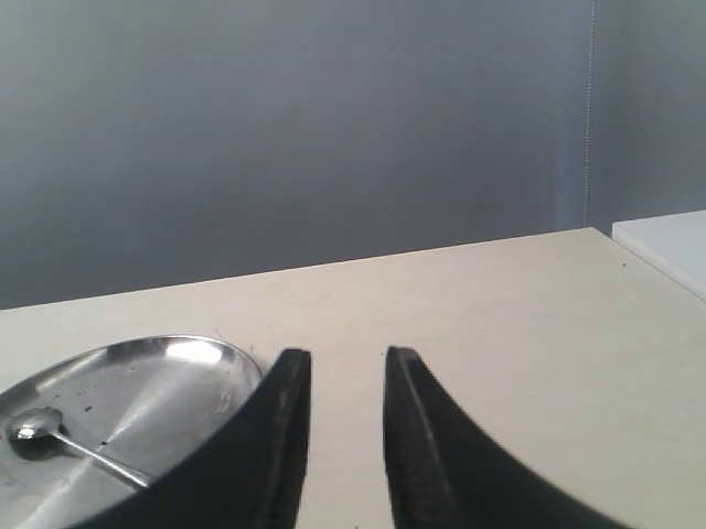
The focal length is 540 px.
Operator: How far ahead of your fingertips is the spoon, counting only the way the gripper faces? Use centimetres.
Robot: around 27.3cm
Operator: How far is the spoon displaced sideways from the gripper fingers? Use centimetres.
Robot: 25.6cm to the left
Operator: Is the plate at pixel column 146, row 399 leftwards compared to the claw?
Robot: yes
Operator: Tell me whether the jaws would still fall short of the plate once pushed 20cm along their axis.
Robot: yes
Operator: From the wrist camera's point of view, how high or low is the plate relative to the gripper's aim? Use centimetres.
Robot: 22.4cm down
